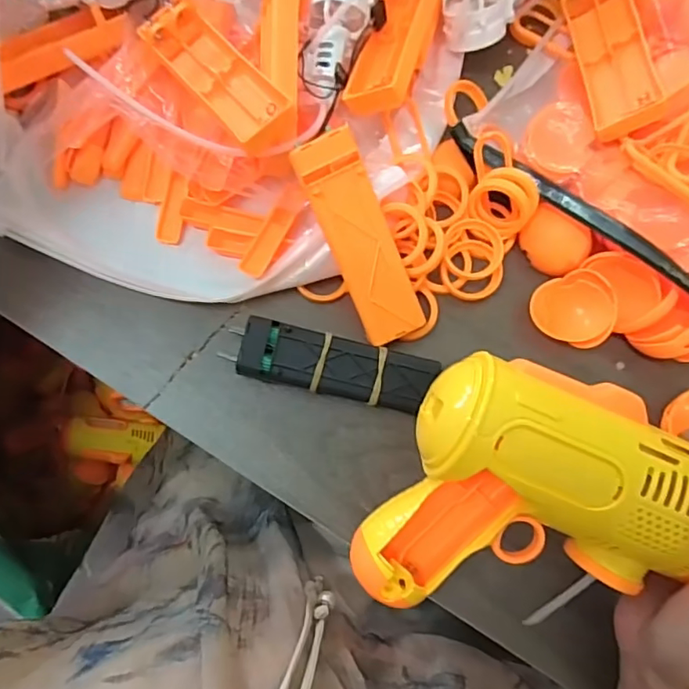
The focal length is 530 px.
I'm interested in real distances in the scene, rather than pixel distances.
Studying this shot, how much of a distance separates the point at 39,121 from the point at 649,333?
1.210 ft

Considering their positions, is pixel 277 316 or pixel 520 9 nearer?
pixel 277 316

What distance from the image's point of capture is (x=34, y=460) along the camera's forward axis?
69.3 cm

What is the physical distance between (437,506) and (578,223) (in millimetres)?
176

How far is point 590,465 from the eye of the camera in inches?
8.33

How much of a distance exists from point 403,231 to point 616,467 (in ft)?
0.562

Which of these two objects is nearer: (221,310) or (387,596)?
(387,596)

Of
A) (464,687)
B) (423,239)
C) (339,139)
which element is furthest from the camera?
(423,239)

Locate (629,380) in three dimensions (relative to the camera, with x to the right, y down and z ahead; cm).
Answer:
(16.5, 2.2, 31.8)

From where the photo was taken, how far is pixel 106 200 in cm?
31.7

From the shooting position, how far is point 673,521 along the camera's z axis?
212mm

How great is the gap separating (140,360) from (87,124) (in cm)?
14.6

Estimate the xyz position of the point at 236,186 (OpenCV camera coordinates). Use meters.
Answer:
(-0.063, -0.090, 0.310)

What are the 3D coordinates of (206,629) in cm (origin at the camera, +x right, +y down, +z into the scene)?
(-5.3, 11.0, 19.2)

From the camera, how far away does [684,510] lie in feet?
0.702

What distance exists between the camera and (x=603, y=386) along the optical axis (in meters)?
0.236

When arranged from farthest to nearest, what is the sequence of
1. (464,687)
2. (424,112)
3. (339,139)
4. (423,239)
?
(424,112) → (423,239) → (339,139) → (464,687)

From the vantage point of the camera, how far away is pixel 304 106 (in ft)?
1.046

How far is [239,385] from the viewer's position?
0.301m

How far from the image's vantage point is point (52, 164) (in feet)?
1.021

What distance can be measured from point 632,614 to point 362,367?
17.6 cm

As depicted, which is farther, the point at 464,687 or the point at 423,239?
the point at 423,239

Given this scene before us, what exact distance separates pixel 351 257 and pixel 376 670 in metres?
0.204
